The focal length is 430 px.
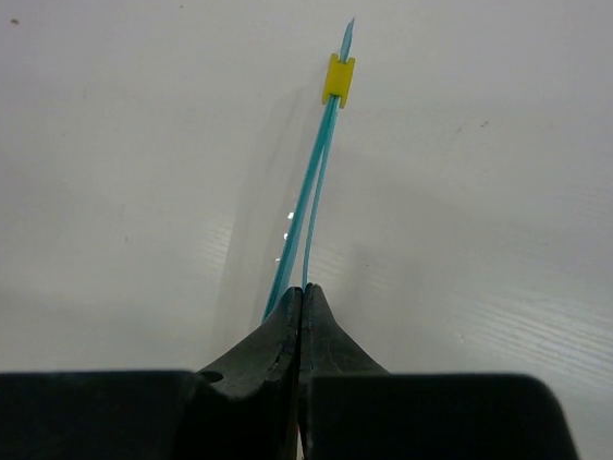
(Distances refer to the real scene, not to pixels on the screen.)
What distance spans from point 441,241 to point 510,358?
89 mm

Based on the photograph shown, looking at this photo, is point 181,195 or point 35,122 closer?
point 181,195

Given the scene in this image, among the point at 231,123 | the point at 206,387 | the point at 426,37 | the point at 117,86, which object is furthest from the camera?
the point at 117,86

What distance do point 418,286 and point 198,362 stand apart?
17.5 cm

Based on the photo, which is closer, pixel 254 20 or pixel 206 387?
pixel 206 387

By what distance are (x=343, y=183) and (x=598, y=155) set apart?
177 mm

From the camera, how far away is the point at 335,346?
0.091m

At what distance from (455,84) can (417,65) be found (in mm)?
34

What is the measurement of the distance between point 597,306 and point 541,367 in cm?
5.3

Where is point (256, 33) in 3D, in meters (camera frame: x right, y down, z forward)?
(-0.043, -0.171, 0.380)

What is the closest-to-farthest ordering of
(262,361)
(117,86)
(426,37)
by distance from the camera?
(262,361) < (426,37) < (117,86)

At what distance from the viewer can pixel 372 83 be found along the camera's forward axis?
34.1 cm

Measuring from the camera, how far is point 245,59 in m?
0.377

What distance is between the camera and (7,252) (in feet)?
1.308

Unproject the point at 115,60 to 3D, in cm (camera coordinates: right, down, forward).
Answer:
(-18.0, -16.0, 41.3)

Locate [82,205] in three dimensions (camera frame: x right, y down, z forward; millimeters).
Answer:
(-200, -22, 388)

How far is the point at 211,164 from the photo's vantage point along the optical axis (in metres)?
0.363

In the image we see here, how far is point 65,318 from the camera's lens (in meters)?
0.368

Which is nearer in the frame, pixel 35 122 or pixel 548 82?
pixel 548 82

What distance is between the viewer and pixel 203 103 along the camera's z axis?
378 mm

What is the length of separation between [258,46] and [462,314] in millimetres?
276

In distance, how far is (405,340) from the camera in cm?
29.3

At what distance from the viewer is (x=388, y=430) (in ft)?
0.102
